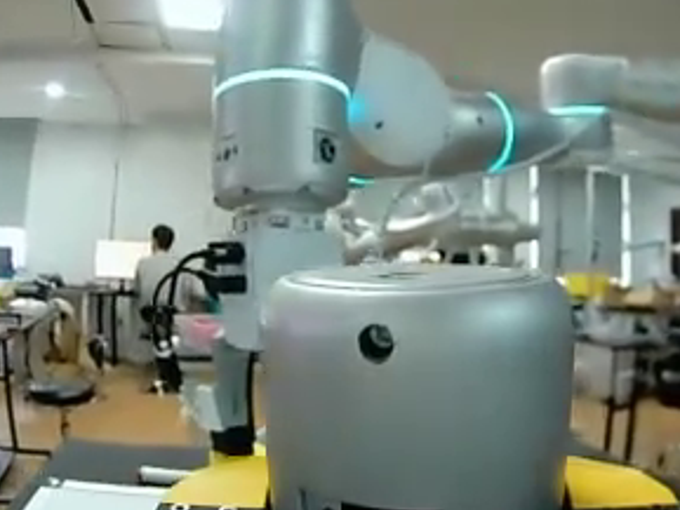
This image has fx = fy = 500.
The camera sees the spot at pixel (575,22) at a depth of two hundred seventy-five centimetres.
The distance between the lens and the spot at pixel (281,464) is eight centimetres.
As the crow flies, the spot at pixel (575,22) to the spot at pixel (281,464) is three hundred forty-five centimetres.
Seen from the camera, of the spot at pixel (100,454) and the spot at pixel (229,153) the further one is the spot at pixel (100,454).
